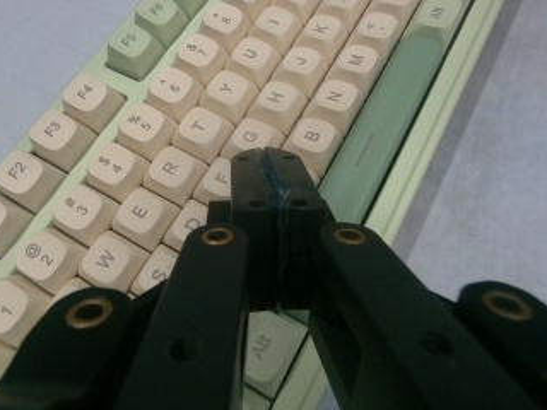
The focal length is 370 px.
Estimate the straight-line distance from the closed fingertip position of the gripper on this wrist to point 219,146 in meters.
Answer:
0.034

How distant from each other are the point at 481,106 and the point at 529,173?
3.4 cm

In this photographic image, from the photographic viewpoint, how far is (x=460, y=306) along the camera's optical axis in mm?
67

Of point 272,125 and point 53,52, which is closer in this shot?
point 272,125

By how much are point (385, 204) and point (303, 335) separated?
0.051 metres

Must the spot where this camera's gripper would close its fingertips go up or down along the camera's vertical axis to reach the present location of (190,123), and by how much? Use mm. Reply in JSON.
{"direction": "up", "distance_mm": 25}

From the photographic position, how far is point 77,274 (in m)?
0.117

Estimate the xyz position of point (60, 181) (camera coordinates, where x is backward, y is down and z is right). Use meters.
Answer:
(-0.129, -0.008, -0.078)

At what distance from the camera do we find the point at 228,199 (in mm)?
120

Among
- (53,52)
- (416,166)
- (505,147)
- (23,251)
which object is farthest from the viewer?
(53,52)

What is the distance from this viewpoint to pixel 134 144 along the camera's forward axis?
12.9cm

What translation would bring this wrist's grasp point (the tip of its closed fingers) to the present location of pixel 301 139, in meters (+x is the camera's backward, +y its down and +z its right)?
(-0.022, -0.018, 0.014)

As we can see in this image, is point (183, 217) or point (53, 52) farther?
point (53, 52)

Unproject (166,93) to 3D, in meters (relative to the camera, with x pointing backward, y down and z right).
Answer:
(-0.136, -0.042, -0.040)

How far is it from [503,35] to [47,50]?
23.6 centimetres

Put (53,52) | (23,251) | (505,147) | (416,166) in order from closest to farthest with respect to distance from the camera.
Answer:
(23,251)
(416,166)
(505,147)
(53,52)

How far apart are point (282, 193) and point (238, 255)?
2.3cm

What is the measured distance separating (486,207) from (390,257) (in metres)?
0.094

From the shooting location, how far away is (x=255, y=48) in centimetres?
14.6

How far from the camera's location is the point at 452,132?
161 millimetres

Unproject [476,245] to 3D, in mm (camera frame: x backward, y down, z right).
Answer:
(-142, 15, 74)

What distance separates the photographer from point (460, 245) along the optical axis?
142mm

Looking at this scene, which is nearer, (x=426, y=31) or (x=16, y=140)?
(x=426, y=31)

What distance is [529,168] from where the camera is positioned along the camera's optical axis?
0.153m

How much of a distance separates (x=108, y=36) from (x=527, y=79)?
0.684ft

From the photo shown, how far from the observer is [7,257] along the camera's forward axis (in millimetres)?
120

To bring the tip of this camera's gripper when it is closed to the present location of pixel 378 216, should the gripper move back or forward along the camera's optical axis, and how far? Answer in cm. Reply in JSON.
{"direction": "forward", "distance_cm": 1.8}
